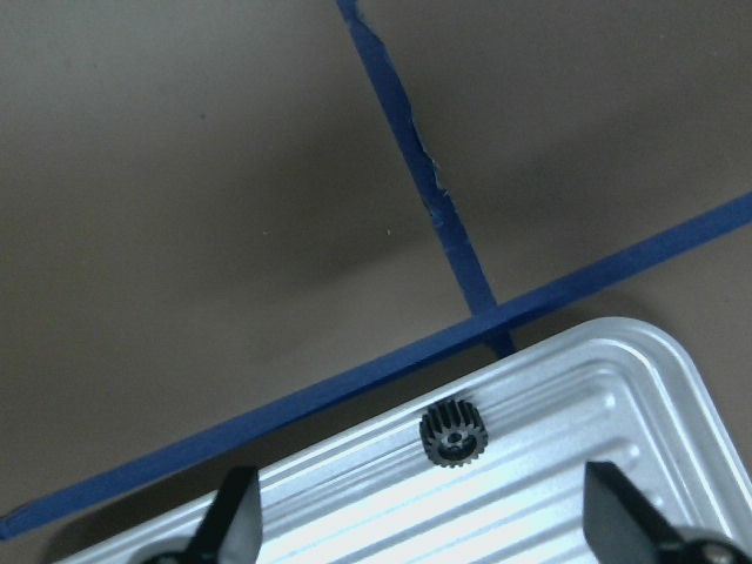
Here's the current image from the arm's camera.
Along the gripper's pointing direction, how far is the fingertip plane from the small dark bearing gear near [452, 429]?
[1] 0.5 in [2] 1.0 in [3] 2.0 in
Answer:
2
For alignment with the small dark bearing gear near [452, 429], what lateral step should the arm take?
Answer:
right: 0.5 in
